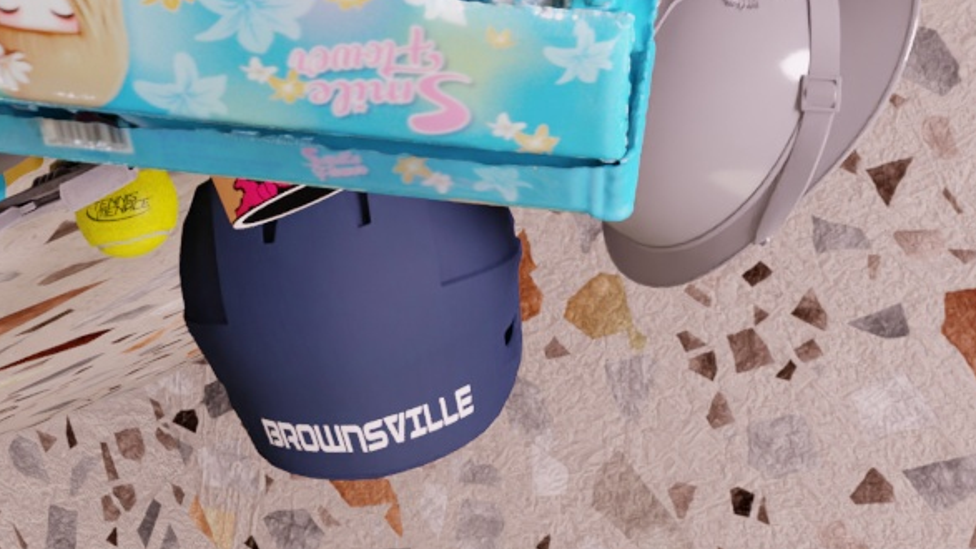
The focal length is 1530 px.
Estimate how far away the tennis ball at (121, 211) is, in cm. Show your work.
Opposite edges: (89, 244), (176, 189)
Real size ≈ 6.5 cm
Size in pixels = √((176 − 89)² + (244 − 189)²) = 103 px
Distance = focal length × real size ÷ size in pixels = 1530 × 6.5 ÷ 103 = 96.6 cm
